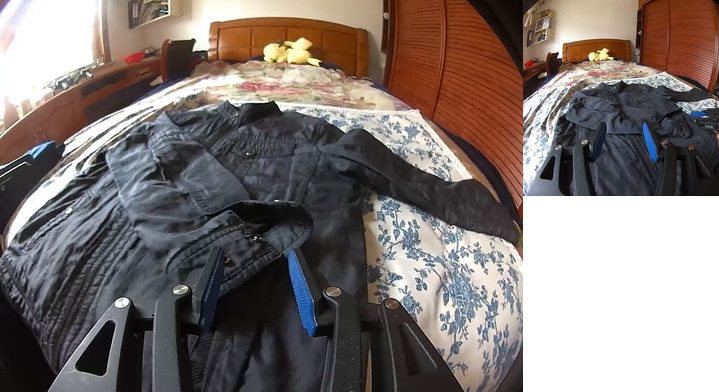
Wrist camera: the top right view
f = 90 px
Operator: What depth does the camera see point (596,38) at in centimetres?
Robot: I'd say 160 cm.
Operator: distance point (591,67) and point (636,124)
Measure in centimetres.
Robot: Close to 133 cm.
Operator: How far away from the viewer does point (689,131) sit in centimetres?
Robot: It's 21 cm away.
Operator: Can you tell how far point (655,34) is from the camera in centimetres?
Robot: 115 cm from the camera.
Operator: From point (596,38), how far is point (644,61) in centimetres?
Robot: ~109 cm
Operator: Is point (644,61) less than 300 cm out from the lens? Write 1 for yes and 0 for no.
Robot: 1
